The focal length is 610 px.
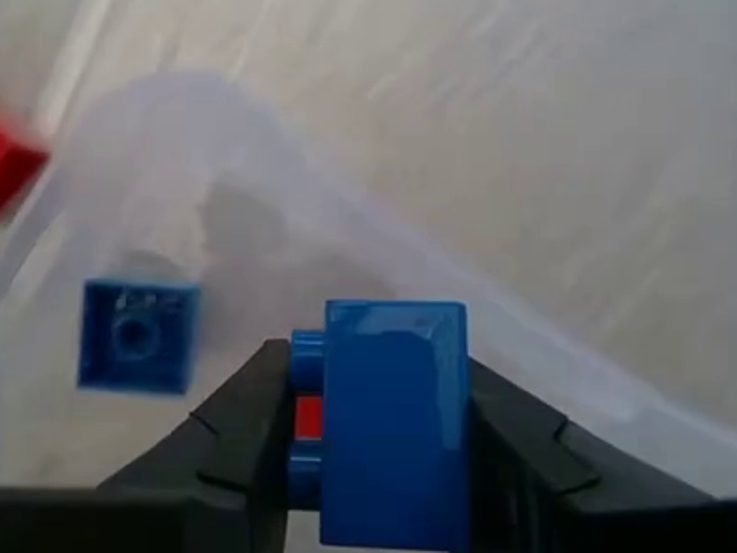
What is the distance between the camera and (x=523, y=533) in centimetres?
6.6

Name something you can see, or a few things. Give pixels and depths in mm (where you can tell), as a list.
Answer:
- blue brick [386, 416]: 81 mm
- clear tub [237, 187]

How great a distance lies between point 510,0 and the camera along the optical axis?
0.20 metres

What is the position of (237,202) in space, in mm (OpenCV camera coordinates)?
(-42, -24, 190)

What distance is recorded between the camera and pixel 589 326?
8.70 inches

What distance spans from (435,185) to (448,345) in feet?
0.42

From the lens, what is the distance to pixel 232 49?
18.5 cm

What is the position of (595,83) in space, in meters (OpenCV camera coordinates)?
(0.074, -0.064, 0.213)

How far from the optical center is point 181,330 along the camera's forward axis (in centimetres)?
17.0

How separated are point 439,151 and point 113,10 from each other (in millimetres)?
112

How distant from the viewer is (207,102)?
0.607ft

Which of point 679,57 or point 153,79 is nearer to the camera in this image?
point 153,79

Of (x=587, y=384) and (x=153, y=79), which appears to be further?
(x=587, y=384)

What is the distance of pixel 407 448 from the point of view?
8.1 cm

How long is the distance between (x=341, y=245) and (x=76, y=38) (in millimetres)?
105

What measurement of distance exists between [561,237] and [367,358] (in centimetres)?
15.0

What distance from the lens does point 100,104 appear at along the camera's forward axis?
178mm
